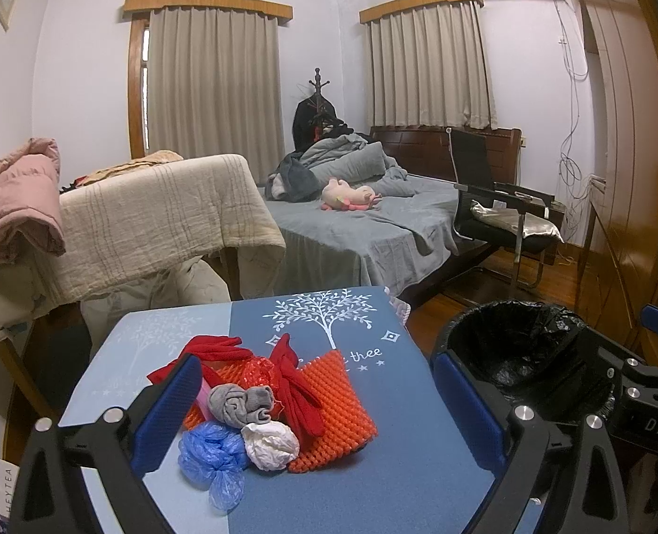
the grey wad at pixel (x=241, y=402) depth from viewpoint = 26.5 centimeters
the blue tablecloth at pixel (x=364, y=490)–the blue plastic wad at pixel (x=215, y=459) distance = 15.4 centimeters
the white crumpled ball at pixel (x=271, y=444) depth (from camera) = 23.8 centimeters
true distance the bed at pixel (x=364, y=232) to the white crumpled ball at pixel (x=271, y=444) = 95.7 centimeters
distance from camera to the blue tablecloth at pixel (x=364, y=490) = 22.4 centimeters
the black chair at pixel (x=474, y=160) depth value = 139.9 centimeters
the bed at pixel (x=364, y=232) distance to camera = 112.3 centimeters
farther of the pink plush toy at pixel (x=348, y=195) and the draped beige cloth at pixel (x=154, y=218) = The pink plush toy
